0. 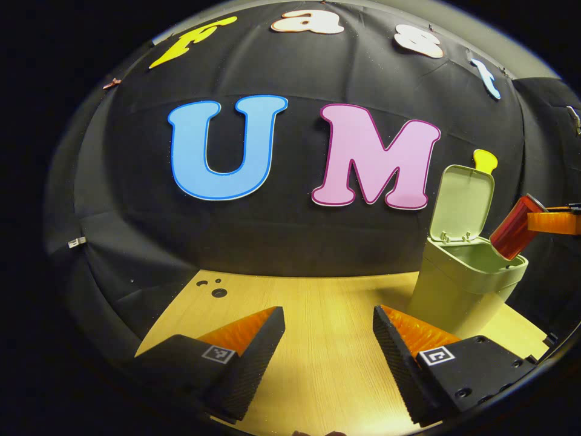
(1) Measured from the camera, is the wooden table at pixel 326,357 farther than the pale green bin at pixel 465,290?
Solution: yes
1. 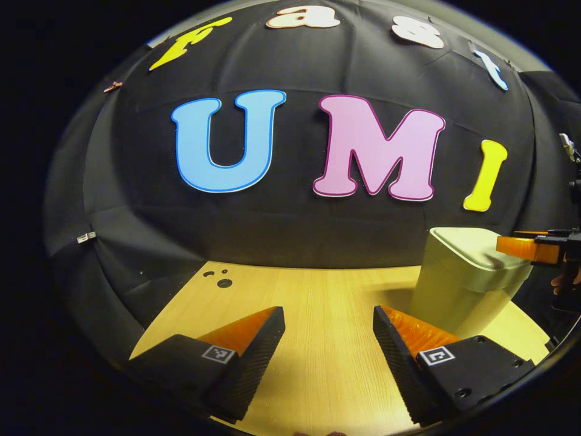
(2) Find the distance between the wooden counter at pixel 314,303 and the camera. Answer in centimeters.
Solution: roughly 50.0 cm
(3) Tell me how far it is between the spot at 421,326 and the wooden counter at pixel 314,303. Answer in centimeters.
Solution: roughly 45.8 cm
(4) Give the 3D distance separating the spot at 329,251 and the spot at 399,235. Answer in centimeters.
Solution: roughly 22.8 cm
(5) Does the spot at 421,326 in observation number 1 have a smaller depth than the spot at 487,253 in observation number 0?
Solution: yes
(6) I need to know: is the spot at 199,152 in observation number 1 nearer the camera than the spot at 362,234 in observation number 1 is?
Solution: yes
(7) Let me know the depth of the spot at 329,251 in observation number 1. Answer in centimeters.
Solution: roughly 58.5 cm
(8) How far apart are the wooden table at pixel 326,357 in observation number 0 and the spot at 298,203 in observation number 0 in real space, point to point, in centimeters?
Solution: roughly 43.5 cm
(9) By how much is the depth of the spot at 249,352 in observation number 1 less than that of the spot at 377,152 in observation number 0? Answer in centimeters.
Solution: 35.6 cm
